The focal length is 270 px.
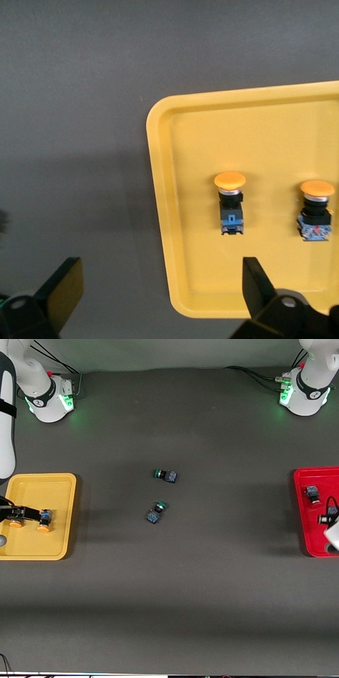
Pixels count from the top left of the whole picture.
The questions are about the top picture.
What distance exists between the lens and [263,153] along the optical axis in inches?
14.12

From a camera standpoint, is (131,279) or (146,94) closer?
(146,94)

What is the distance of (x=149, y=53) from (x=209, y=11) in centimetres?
8.6

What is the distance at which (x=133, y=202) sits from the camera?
1.337ft

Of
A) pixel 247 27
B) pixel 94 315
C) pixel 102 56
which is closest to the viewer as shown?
pixel 247 27

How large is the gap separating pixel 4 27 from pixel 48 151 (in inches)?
6.64

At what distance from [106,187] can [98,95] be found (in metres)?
0.13

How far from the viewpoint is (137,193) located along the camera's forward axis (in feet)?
1.32

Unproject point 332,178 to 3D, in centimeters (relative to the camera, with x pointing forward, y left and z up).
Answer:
(35.7, -21.7, -1.2)

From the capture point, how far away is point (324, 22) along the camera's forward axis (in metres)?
0.31

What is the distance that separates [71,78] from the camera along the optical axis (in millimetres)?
364

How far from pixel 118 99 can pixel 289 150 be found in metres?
0.23

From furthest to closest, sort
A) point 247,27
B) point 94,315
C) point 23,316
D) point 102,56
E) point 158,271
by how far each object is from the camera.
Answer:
point 94,315 > point 158,271 > point 102,56 > point 247,27 > point 23,316

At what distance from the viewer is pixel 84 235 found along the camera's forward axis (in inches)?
17.19

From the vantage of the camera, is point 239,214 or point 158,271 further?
point 158,271

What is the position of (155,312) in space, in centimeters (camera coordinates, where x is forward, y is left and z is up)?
(46.7, 2.5, -24.6)

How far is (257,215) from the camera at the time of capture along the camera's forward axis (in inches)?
15.22

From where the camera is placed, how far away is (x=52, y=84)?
1.215ft

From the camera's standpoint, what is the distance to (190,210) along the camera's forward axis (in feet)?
1.30

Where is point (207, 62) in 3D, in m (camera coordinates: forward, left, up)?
(0.336, -0.047, 0.132)

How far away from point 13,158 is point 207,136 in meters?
0.29

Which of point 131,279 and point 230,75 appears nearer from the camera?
point 230,75

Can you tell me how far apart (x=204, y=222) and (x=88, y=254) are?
20.0 cm
